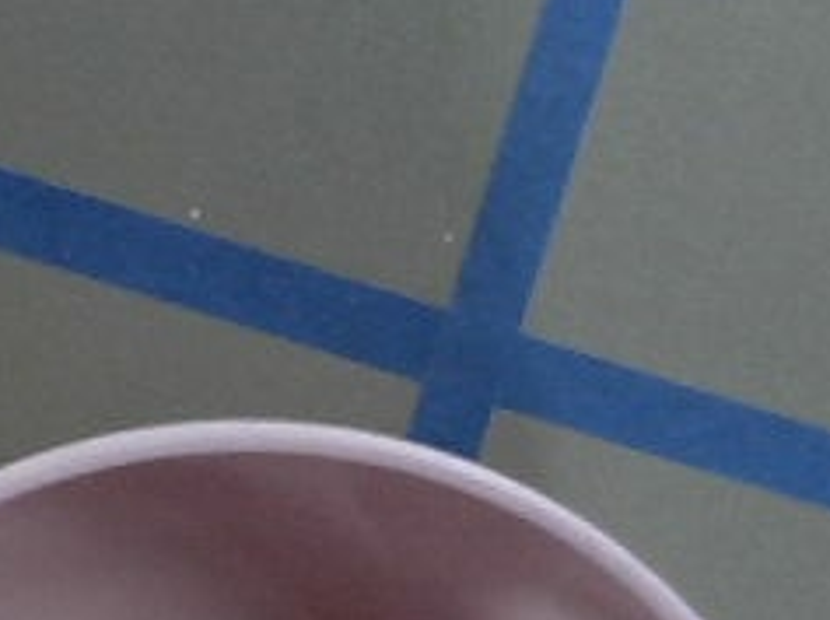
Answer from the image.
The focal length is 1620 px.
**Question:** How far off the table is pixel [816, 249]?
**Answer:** roughly 0.0 centimeters

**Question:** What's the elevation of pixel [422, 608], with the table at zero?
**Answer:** roughly 2.7 centimeters

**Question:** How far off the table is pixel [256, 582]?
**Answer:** roughly 2.2 centimeters

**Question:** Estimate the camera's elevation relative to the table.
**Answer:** roughly 20.6 centimeters

